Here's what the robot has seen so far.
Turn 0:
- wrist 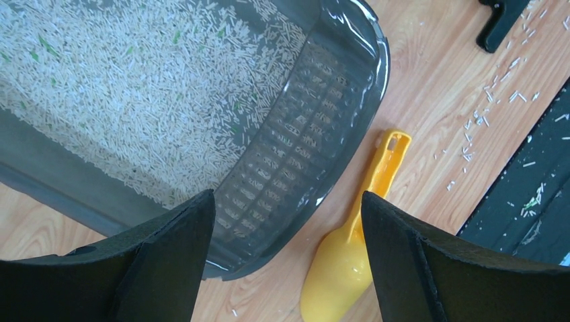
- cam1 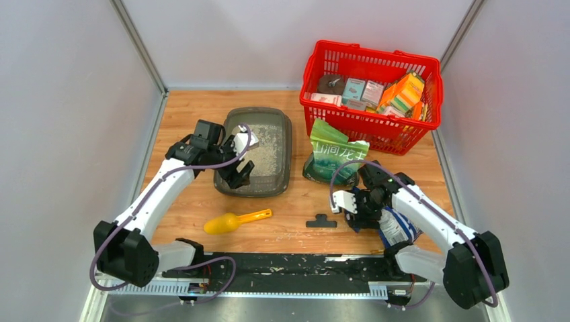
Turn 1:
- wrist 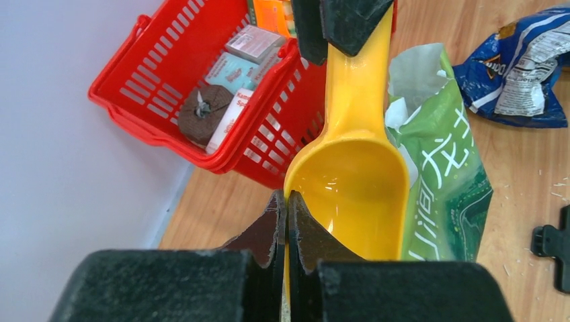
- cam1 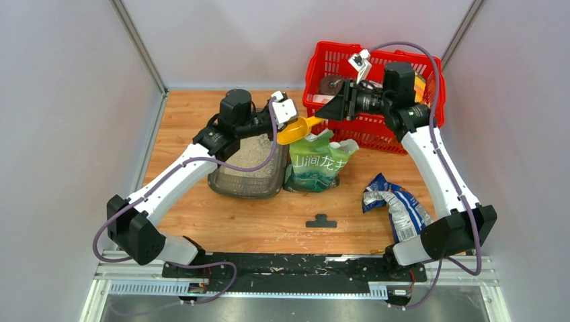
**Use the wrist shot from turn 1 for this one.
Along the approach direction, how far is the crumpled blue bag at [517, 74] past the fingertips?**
Something like 22 cm.

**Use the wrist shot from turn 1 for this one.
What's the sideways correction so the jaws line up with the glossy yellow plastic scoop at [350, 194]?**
Close to 3 cm right.

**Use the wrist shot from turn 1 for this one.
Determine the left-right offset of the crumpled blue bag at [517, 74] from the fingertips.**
Probably 28 cm right.

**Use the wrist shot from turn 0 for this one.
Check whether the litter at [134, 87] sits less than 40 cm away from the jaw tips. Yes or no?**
yes

